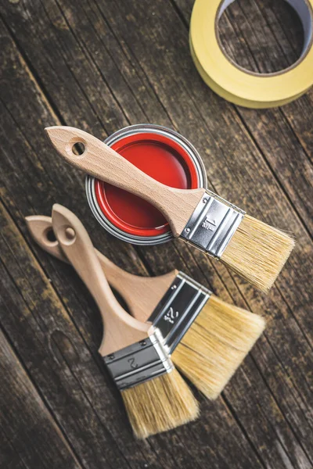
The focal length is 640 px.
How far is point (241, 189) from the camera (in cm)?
54.6
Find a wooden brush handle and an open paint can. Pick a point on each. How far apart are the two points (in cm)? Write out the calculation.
Wooden brush handle: pixel (125, 174), depth ≈ 47.0 cm
Open paint can: pixel (158, 166), depth ≈ 49.6 cm
Offset in the image plane ≈ 2.6 cm
Depth offset = 49.6 - 47.0 = 2.6 cm
Straight-line distance = sqrt(offset in the image plane^2 + depth offset^2) = sqrt(2.6^2 + 2.6^2) = 3.7 cm
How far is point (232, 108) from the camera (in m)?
0.544
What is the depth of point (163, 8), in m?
0.540
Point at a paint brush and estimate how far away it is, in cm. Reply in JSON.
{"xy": [186, 210], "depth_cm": 47.4}
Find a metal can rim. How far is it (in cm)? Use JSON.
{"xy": [124, 134], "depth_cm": 48.7}
